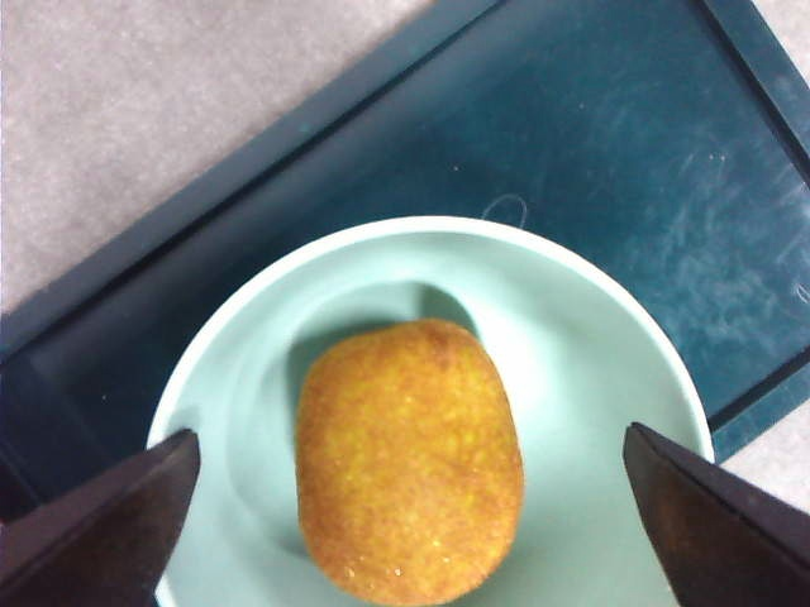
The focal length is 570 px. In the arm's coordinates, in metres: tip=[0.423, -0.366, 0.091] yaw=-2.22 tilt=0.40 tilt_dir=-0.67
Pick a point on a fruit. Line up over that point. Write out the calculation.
Fruit: at (408, 434)
Spot straight below the gripper: (418, 435)
Gap right in the picture ≈ -0.002 m
Gap up in the picture ≈ 0.000 m
Picture right, in the arm's axes = (cos(yaw), sin(yaw)) = (cos(-2.22), sin(-2.22)) = (-0.605, -0.797)
Picture up, in the arm's axes = (-sin(yaw), cos(yaw)) = (0.797, -0.605)
Move = gap right × picture right + gap up × picture up = -0.002 × (-0.605, -0.797) + 0.000 × (0.797, -0.605) = (0.001, 0.002) m
Goal = tip + move = (0.423, -0.366) + (0.001, 0.002) = (0.424, -0.364) m
Distance to move = √(0.001² + 0.002²) = 0.002 m
Lined up already (within 0.02 m)? 0.002 < 0.02, so yes
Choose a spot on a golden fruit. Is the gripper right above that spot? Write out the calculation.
Golden fruit: at (408, 462)
Spot straight below the gripper: (418, 435)
Gap right in the picture ≈ -0.002 m
Gap up in the picture ≈ -0.005 m
Picture right, in the arm's axes = (cos(yaw), sin(yaw)) = (cos(-2.22), sin(-2.22)) = (-0.605, -0.797)
Picture up, in the arm's axes = (-sin(yaw), cos(yaw)) = (0.797, -0.605)
Move = gap right × picture right + gap up × picture up = -0.002 × (-0.605, -0.797) + (-0.005) × (0.797, -0.605) = (-0.003, 0.005) m
Goal = tip + move = (0.423, -0.366) + (-0.003, 0.005) = (0.420, -0.361) m
Distance to move = √((-0.003)² + 0.005²) = 0.006 m
Lined up (within 0.02 m)? 0.006 < 0.02, so yes
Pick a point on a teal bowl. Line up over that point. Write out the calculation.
Teal bowl: at (582, 343)
Spot straight below the gripper: (418, 435)
Gap right in the picture ≈ 0.046 m
Gap up in the picture ≈ 0.020 m
Picture right, in the arm's axes = (cos(yaw), sin(yaw)) = (cos(-2.22), sin(-2.22)) = (-0.605, -0.797)
Picture up, in the arm's axes = (-sin(yaw), cos(yaw)) = (0.797, -0.605)
Move = gap right × picture right + gap up × picture up = 0.046 × (-0.605, -0.797) + 0.020 × (0.797, -0.605) = (-0.012, -0.049) m
Goal = tip + move = (0.423, -0.366) + (-0.012, -0.049) = (0.411, -0.415) m
Distance to move = √((-0.012)² + (-0.049)²) = 0.050 m
Lined up already (within 0.02 m)? 0.050 ≥ 0.02, so no
